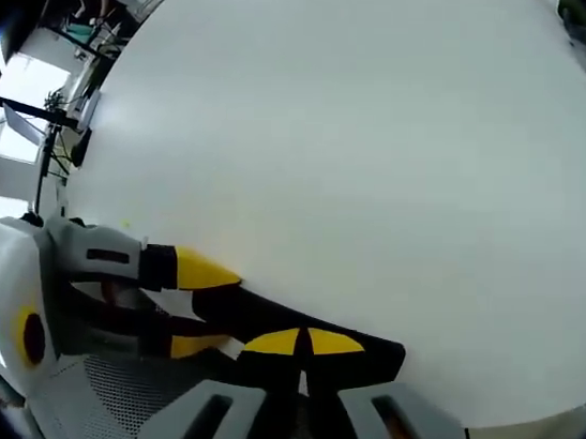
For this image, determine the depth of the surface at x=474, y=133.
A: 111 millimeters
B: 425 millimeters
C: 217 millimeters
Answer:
A
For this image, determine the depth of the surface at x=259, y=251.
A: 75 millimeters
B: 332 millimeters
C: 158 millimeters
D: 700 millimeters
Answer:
C
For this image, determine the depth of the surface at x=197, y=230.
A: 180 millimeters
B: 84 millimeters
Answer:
A
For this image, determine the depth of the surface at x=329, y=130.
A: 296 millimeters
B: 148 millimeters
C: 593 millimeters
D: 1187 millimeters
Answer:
B
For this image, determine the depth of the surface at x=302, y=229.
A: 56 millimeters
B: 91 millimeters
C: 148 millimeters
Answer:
C
